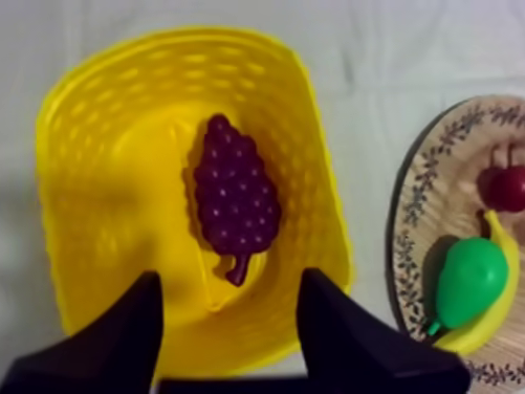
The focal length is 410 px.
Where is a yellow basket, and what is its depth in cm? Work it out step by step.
Location: (79, 95)
Endpoints: (46, 237), (333, 173)
Apparent span = sqrt((333 - 46)**2 + (237 - 173)**2) = 294 px
Physical span ~ 18.9 cm
Distance = focal length * physical span / apparent span = 410 * 18.9 / 294 = 26.4 cm
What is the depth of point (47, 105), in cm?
25.8
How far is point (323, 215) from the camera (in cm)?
26.6
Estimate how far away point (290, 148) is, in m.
0.304
